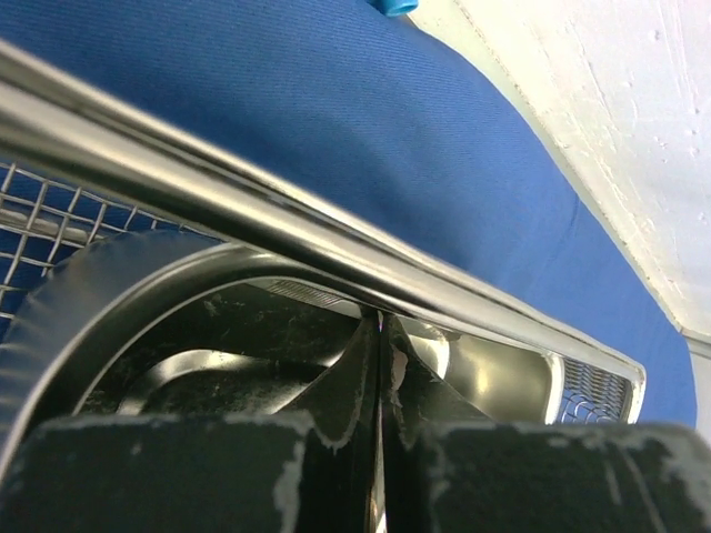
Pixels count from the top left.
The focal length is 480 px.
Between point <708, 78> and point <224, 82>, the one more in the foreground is point <224, 82>.
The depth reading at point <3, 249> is 89 mm.
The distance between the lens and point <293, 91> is 109 mm.
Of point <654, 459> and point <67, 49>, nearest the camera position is point <654, 459>.
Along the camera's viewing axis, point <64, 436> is 35 mm out.
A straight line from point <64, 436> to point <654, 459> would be 41 mm long.
